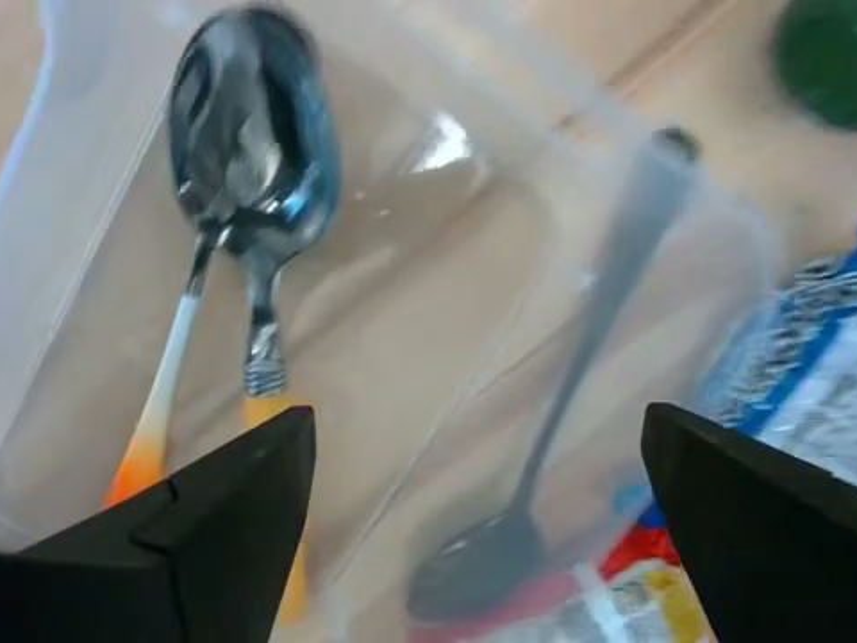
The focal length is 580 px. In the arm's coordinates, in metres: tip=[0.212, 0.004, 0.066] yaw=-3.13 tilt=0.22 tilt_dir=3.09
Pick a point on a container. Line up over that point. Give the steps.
Container: pixel (436, 288)
Spot straight below the gripper: (407, 300)
Offset right in the picture ≈ 0.010 m
Offset up in the picture ≈ 0.004 m
Picture right, in the arm's axes = (cos(yaw), sin(yaw)) = (cos(-3.13), sin(-3.13)) = (-1.000, -0.012)
Picture up, in the arm's axes = (-sin(yaw), cos(yaw)) = (0.012, -1.000)
Move = offset right × picture right + offset up × picture up = 0.010 × (-1.000, -0.012) + 0.004 × (0.012, -1.000) = (-0.010, -0.004) m
New position = tip + move = (0.212, 0.004) + (-0.010, -0.004) = (0.202, 0.000) m
Length of the move = √((-0.010)² + (-0.004)²) = 0.011 m
Lined up to begin with (within 0.02 m)? 0.011 < 0.02, so yes
